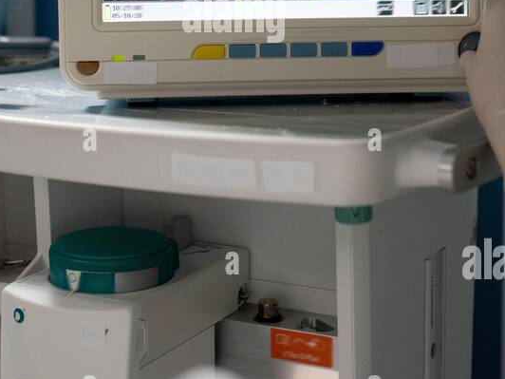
the green canister lid longest dimension	9.2 centimeters
the green canister lid camera range	99.4 centimeters
